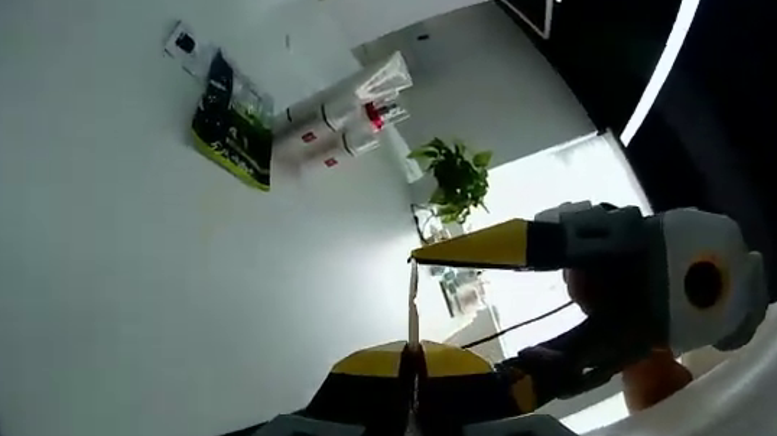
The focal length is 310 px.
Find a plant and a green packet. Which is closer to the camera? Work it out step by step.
Plant: at (461, 176), depth ≈ 126.5 cm
Green packet: at (230, 126), depth ≈ 26.7 cm
Comparison: 26.7 < 126.5
Closer: green packet
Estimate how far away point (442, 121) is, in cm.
306.0
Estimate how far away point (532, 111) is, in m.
2.961
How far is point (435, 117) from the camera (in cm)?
308.6
